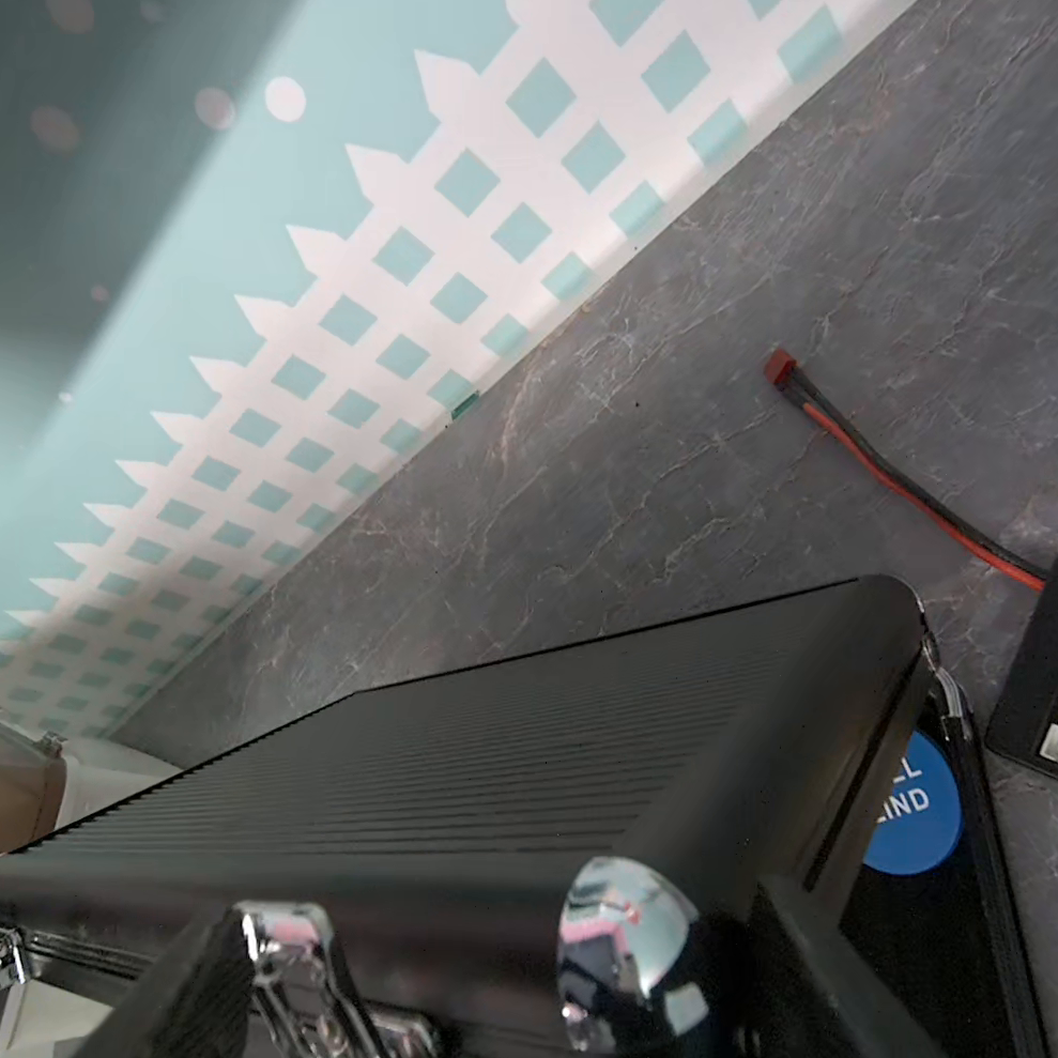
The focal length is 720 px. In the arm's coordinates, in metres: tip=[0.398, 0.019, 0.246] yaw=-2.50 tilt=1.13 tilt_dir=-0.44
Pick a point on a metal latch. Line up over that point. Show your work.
Metal latch: pixel (357, 1052)
Going straight down, the gripper lands at: (492, 965)
Error right in the image ≈ -0.025 m
Error up in the image ≈ -0.011 m
Image right, in the arm's axes = (cos(yaw), sin(yaw)) = (cos(-2.50), sin(-2.50)) = (-0.801, -0.598)
Image up, in the arm's axes = (-sin(yaw), cos(yaw)) = (0.598, -0.801)
Move = error right · image right + error up · image up = -0.025 · (-0.801, -0.598) + (-0.011) · (0.598, -0.801) = (0.013, 0.024) m
Goal = tip + move = (0.398, 0.019) + (0.013, 0.024) = (0.411, 0.043) m
Distance to move = √(0.013² + 0.024²) = 0.027 m
Lined up already (within 0.02 m)? 0.027 ≥ 0.02, so no
